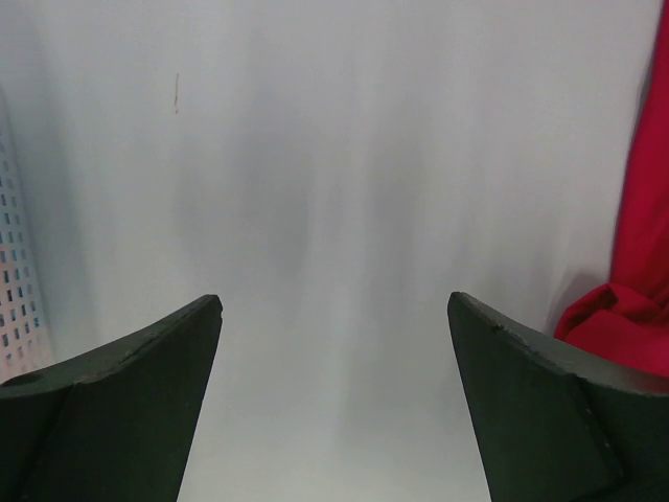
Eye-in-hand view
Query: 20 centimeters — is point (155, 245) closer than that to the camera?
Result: no
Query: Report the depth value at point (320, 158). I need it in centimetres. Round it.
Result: about 27 centimeters
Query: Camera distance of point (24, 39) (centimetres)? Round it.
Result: about 25 centimeters
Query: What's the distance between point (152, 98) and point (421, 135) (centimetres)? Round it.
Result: about 18 centimeters
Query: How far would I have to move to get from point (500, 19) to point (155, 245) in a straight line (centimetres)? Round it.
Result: about 28 centimeters
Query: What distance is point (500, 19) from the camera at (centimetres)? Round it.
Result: about 27 centimeters
